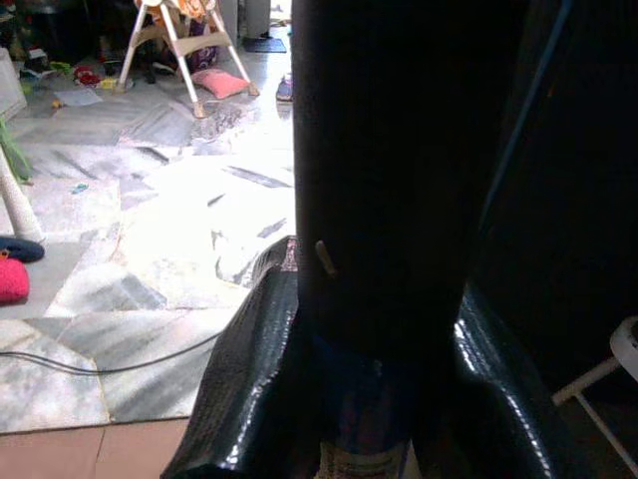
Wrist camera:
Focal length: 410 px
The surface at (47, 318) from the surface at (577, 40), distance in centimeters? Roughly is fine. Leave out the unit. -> 125
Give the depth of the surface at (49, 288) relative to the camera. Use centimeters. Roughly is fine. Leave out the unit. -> 114
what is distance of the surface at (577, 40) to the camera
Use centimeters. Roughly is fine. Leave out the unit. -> 50
